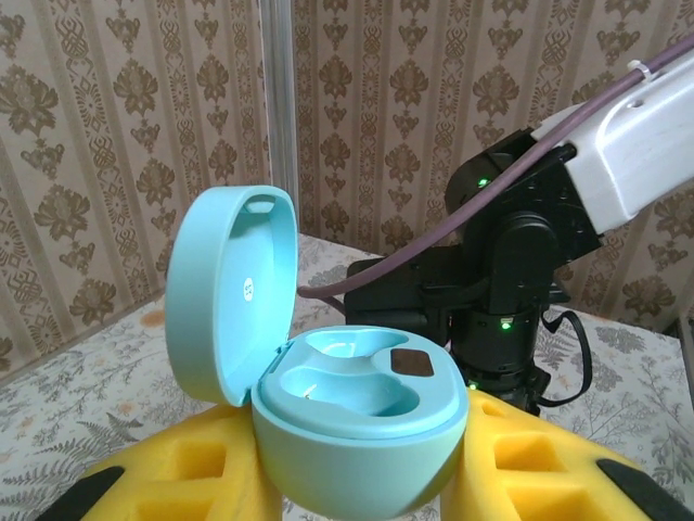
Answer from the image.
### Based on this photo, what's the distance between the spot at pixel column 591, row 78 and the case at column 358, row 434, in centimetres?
The distance separating the spot at pixel column 591, row 78 and the case at column 358, row 434 is roughly 66.0 centimetres.

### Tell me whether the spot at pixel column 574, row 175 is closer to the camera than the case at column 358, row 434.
nope

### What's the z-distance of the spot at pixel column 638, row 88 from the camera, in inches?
In camera coordinates, the spot at pixel column 638, row 88 has a depth of 8.2 inches.

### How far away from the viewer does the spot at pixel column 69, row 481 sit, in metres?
From the viewpoint of this photo, the spot at pixel column 69, row 481 is 0.389 metres away.

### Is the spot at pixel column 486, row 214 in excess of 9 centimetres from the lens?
yep

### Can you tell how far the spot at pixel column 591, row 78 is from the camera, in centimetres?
The spot at pixel column 591, row 78 appears at a camera distance of 56.6 centimetres.

